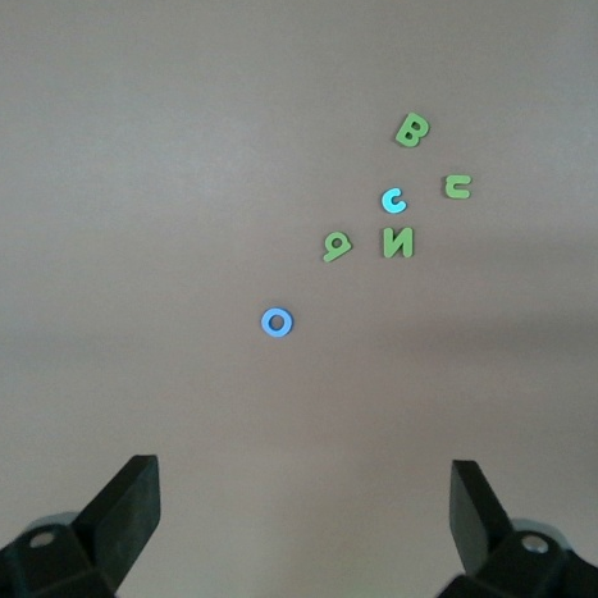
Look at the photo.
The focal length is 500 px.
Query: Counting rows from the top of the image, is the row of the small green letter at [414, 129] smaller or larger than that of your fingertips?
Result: smaller
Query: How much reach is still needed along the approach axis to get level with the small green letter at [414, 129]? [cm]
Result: 35.8cm
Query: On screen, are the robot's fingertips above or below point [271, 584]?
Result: above
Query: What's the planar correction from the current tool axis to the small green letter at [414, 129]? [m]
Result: 0.088m to the right; 0.201m up
